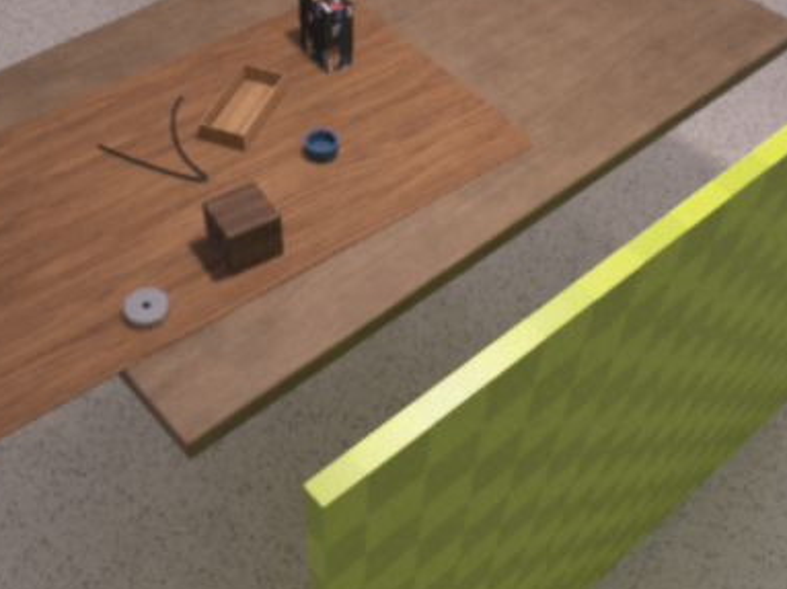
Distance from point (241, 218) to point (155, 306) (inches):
4.7 inches
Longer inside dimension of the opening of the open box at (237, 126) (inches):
4.5 inches
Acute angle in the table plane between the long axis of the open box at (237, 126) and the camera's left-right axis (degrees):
70°
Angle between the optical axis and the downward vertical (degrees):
39°
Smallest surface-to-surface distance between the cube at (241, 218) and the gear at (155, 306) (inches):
2.7 inches
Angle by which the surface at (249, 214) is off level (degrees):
1°
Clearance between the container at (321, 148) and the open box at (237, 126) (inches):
2.4 inches
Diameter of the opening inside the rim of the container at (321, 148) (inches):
1.2 inches
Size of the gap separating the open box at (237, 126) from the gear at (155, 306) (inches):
8.6 inches
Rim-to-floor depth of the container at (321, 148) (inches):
0.6 inches
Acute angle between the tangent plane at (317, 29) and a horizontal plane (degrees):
90°
